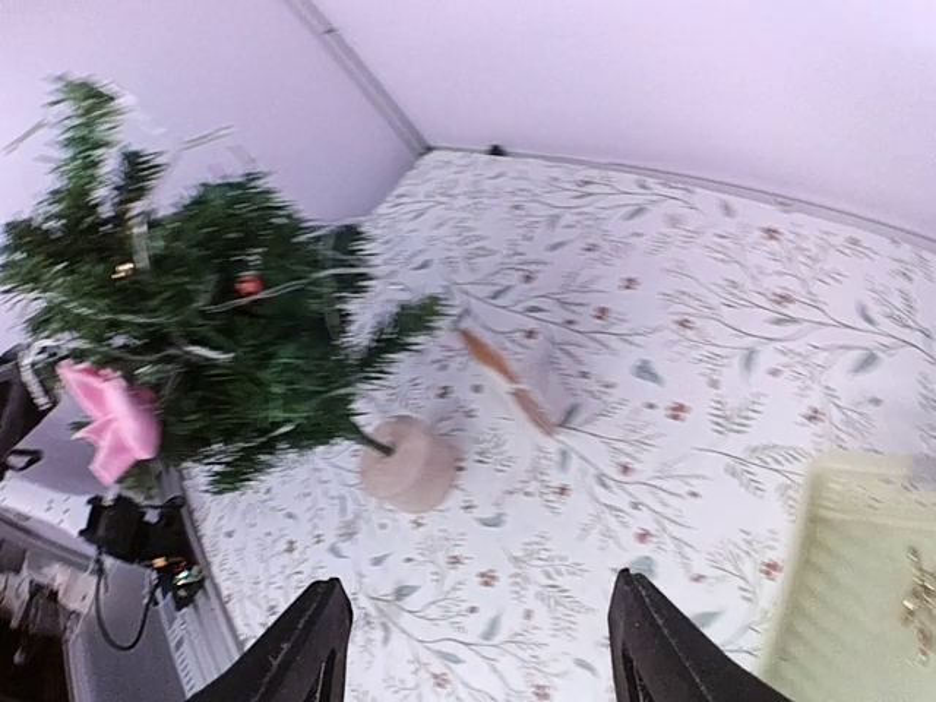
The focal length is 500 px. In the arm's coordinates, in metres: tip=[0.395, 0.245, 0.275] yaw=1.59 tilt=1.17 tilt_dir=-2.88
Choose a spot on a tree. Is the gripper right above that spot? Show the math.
Tree: pixel (212, 299)
Spot straight below the gripper: (676, 635)
Offset right in the picture ≈ -0.143 m
Offset up in the picture ≈ 0.148 m
Picture right, in the arm's axes = (cos(yaw), sin(yaw)) = (cos(1.59), sin(1.59)) = (-0.019, 1.000)
Picture up, in the arm's axes = (-sin(yaw), cos(yaw)) = (-1.000, -0.019)
Move = offset right × picture right + offset up × picture up = -0.143 × (-0.019, 1.000) + 0.148 × (-1.000, -0.019) = (-0.145, -0.146) m
New position = tip + move = (0.395, 0.245) + (-0.145, -0.146) = (0.250, 0.099) m
Distance to move = √((-0.145)² + (-0.146)²) = 0.206 m
Lined up (within 0.02 m)? 0.206 ≥ 0.02, so no
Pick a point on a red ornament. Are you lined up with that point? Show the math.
Red ornament: pixel (249, 285)
Spot straight below the gripper: (676, 635)
Offset right in the picture ≈ -0.134 m
Offset up in the picture ≈ 0.162 m
Picture right, in the arm's axes = (cos(yaw), sin(yaw)) = (cos(1.59), sin(1.59)) = (-0.019, 1.000)
Picture up, in the arm's axes = (-sin(yaw), cos(yaw)) = (-1.000, -0.019)
Move = offset right × picture right + offset up × picture up = -0.134 × (-0.019, 1.000) + 0.162 × (-1.000, -0.019) = (-0.159, -0.137) m
New position = tip + move = (0.395, 0.245) + (-0.159, -0.137) = (0.236, 0.108) m
Distance to move = √((-0.159)² + (-0.137)²) = 0.210 m
Lined up (within 0.02 m)? 0.210 ≥ 0.02, so no
